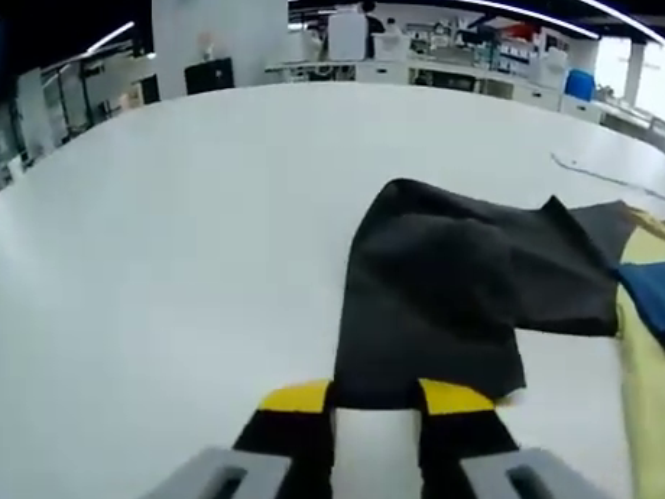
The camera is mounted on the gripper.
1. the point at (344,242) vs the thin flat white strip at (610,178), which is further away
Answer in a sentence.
Between the point at (344,242) and the thin flat white strip at (610,178), the more distant from the lens is the thin flat white strip at (610,178).
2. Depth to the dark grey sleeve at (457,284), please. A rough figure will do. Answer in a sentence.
From where the picture was taken, the dark grey sleeve at (457,284) is about 15 cm away.
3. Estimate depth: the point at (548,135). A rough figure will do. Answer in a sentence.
The estimated depth of the point at (548,135) from the camera is 47 cm.
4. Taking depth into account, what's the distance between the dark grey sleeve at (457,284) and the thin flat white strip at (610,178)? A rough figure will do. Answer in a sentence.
Measured point to point, the dark grey sleeve at (457,284) and the thin flat white strip at (610,178) are 40 cm apart.
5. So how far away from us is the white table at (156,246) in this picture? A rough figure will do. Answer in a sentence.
Along the camera's viewing axis, the white table at (156,246) is 22 cm out.
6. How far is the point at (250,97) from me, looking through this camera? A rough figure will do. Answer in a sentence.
The photo places the point at (250,97) at a depth of 77 cm.
